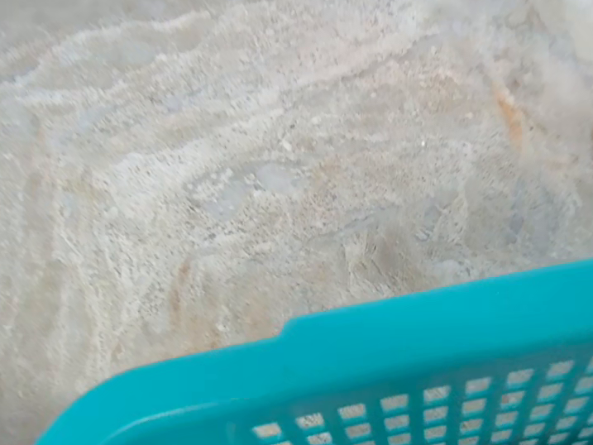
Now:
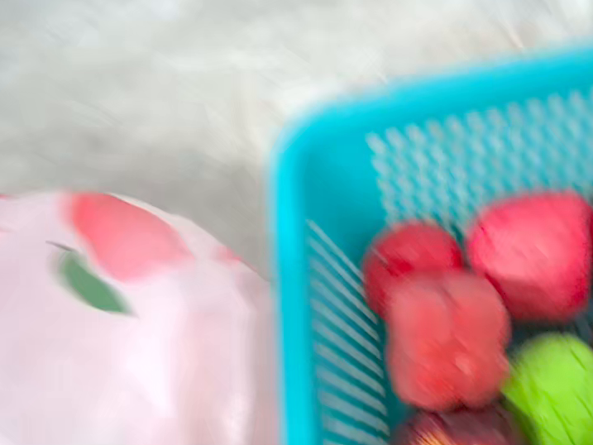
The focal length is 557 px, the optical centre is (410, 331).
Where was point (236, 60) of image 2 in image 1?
[29, 107]
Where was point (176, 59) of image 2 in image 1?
out of view
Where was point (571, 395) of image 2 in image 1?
out of view
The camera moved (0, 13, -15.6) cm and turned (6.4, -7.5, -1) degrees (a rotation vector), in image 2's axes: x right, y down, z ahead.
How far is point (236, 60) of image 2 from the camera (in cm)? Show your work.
Same point in image 1: (29, 107)
Lens distortion: small, but non-square pixels can throw off triangulation
Depth ≈ 43.5 cm
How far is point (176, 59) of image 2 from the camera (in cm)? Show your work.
Same point in image 1: out of view, so can't triangulate
Depth ≈ 44.1 cm
